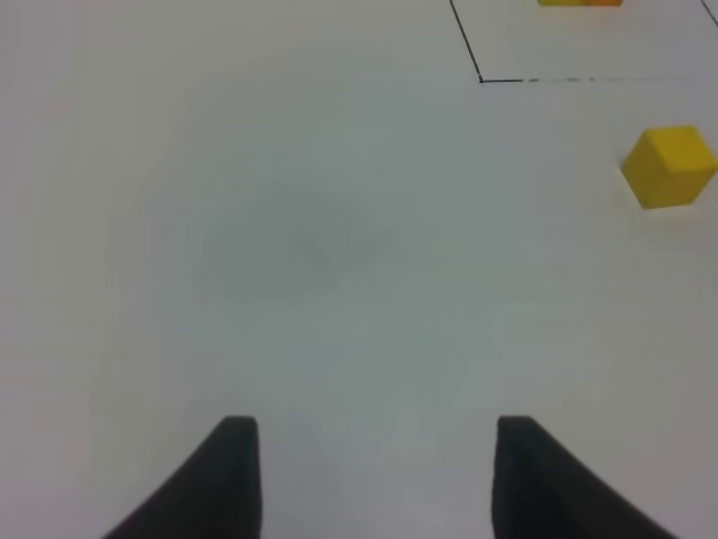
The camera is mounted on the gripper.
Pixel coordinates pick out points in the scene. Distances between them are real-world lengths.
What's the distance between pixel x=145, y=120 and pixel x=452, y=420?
Approx. 11.6 inches.

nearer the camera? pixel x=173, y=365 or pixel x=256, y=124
Pixel x=173, y=365.

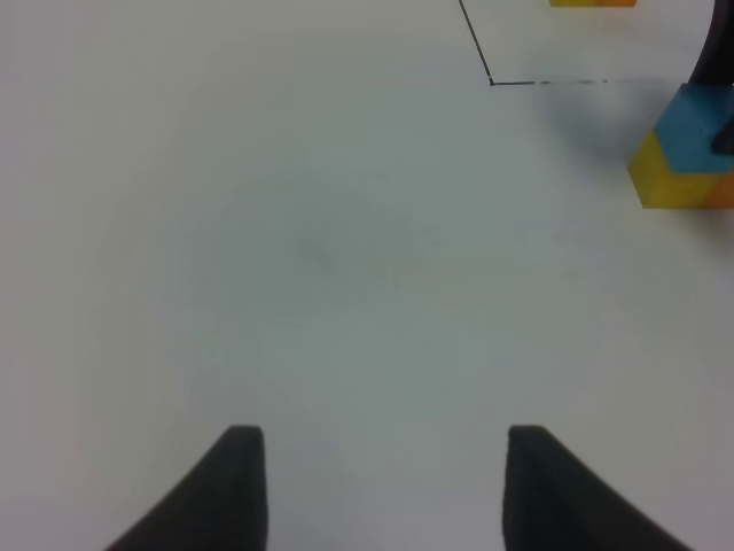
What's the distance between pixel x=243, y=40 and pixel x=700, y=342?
Approx. 15.3 inches.

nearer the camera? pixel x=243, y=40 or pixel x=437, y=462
Pixel x=437, y=462.

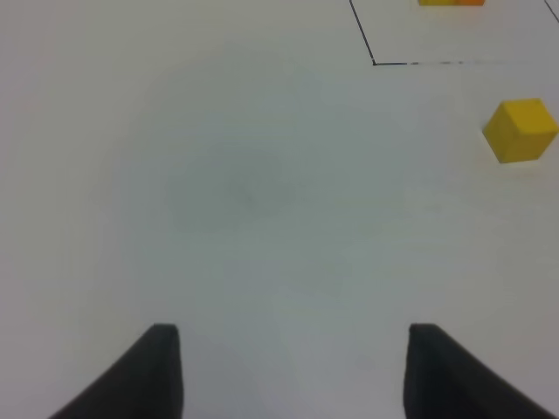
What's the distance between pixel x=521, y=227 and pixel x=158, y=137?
Approx. 12.3 inches.

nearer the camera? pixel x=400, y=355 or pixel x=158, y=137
Pixel x=400, y=355.

